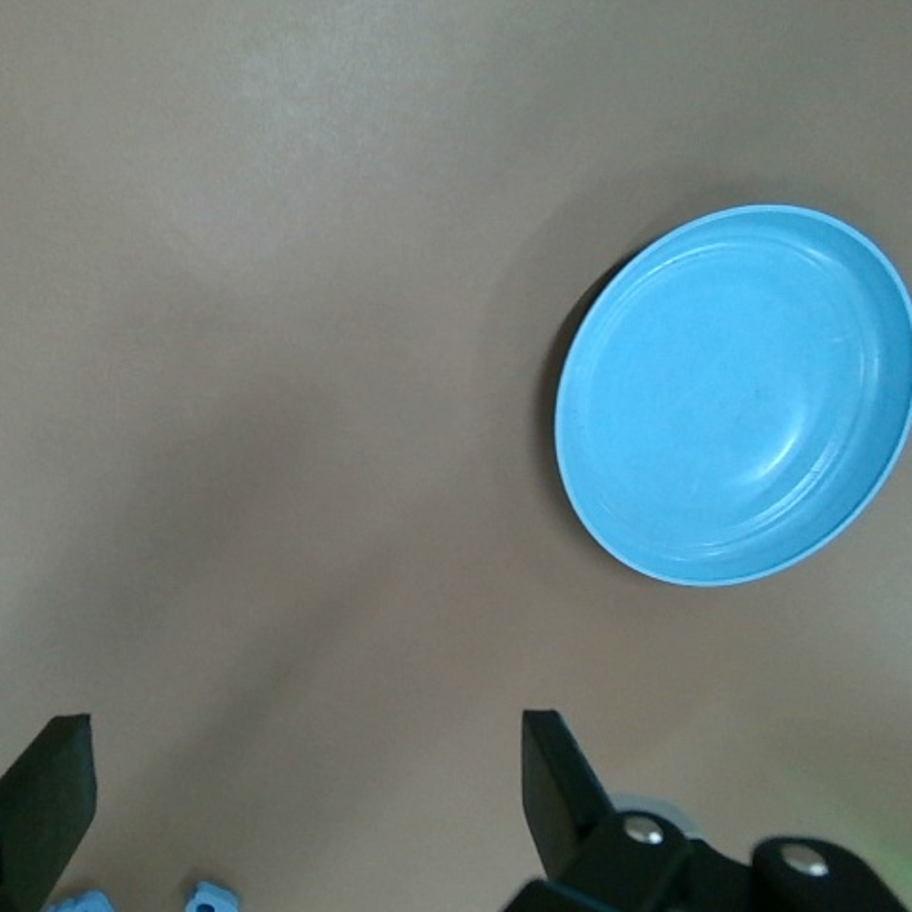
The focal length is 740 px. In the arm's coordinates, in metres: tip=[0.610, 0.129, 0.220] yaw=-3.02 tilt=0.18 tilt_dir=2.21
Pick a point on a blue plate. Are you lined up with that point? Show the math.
Blue plate: at (738, 390)
Spot straight below the gripper: (291, 460)
Error right in the picture ≈ 0.239 m
Error up in the picture ≈ 0.030 m
Picture right, in the arm's axes = (cos(yaw), sin(yaw)) = (cos(-3.02), sin(-3.02)) = (-0.993, -0.121)
Picture up, in the arm's axes = (-sin(yaw), cos(yaw)) = (0.121, -0.993)
Move = error right · picture right + error up · picture up = 0.239 · (-0.993, -0.121) + 0.030 · (0.121, -0.993) = (-0.234, -0.059) m
Target = tip + move = (0.610, 0.129) + (-0.234, -0.059) = (0.376, 0.070) m
Length of the move = √((-0.234)² + (-0.059)²) = 0.241 m
Lined up (within 0.02 m)? 0.241 ≥ 0.02, so no
